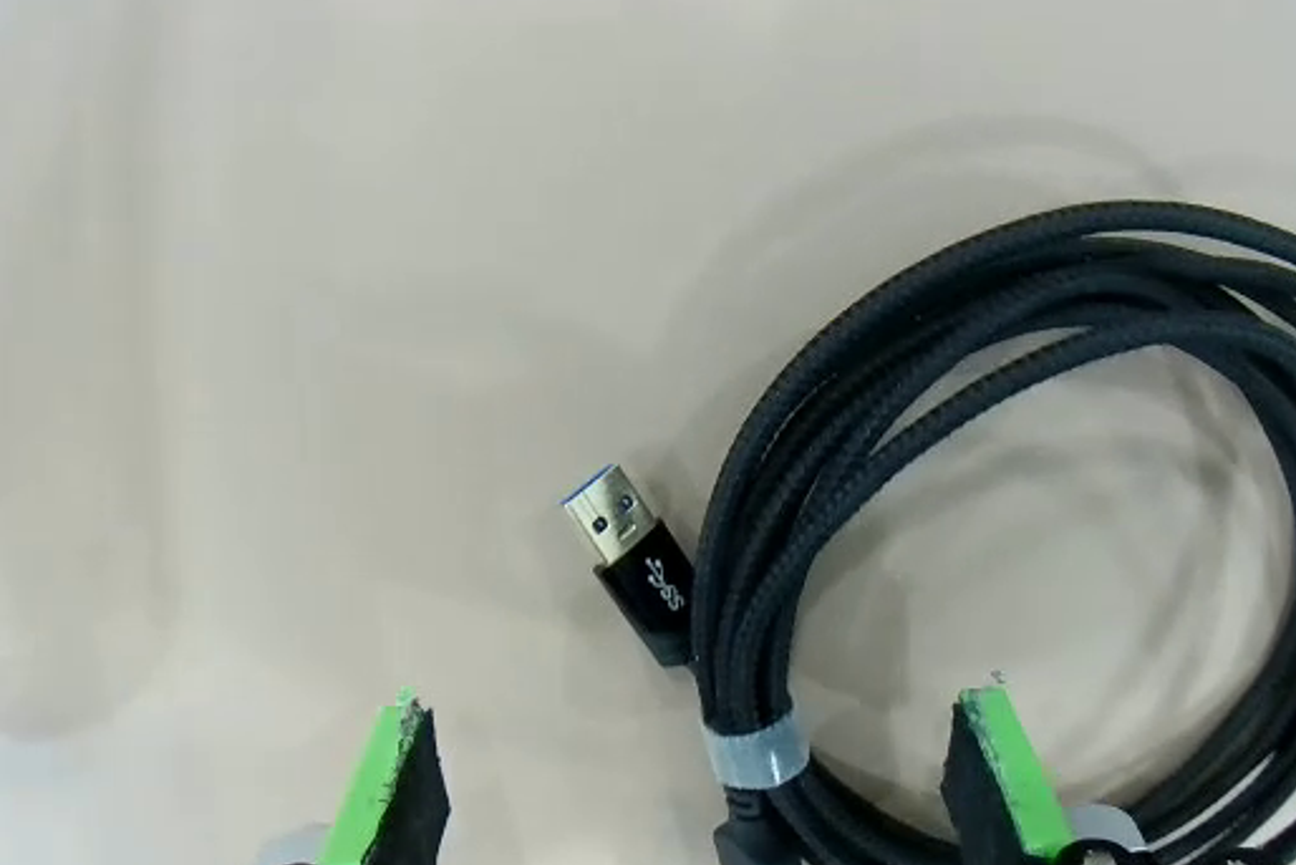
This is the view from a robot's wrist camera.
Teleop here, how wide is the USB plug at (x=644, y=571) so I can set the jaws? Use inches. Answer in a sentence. A grasp on the USB plug at (x=644, y=571) requires a jaw opening of about 0.5 inches.
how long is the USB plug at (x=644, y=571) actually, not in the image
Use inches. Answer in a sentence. The physical length of the USB plug at (x=644, y=571) comes to roughly 1.2 inches.
